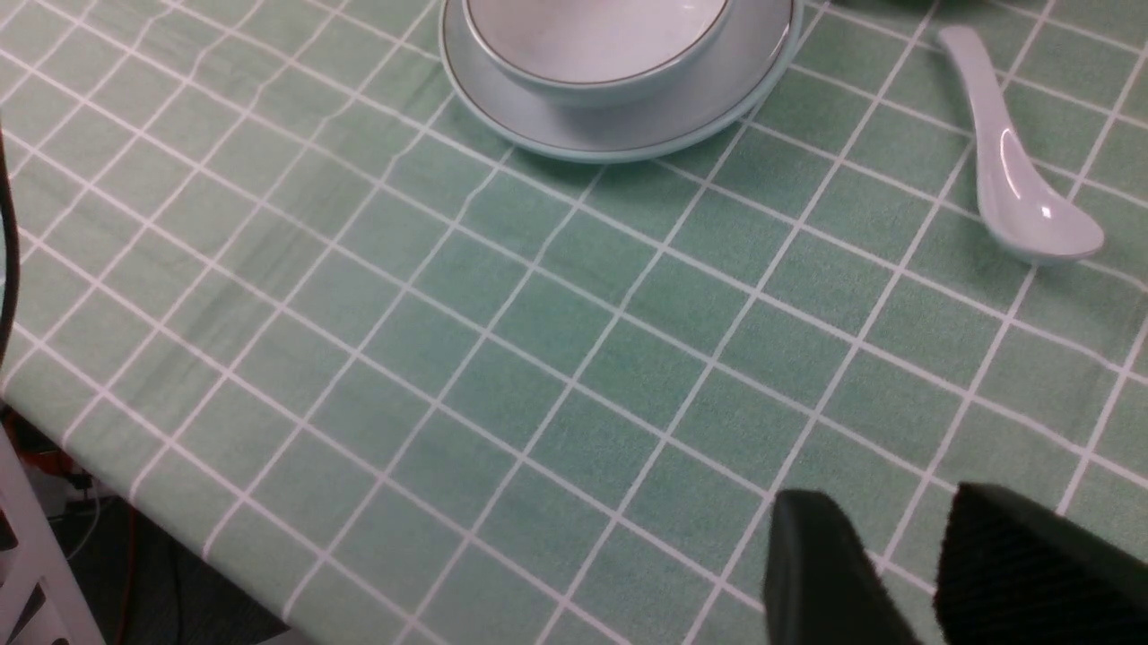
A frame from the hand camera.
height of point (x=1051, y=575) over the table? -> Its height is 0.237 meters.
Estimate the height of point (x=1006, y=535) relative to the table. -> It's 0.232 meters up.
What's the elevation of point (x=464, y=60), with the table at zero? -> It's 0.015 meters up.
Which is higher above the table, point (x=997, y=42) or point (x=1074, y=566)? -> Point (x=1074, y=566) is higher.
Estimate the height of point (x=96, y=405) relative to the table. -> It's 0.000 meters up.
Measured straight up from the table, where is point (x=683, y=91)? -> It's 0.017 meters up.
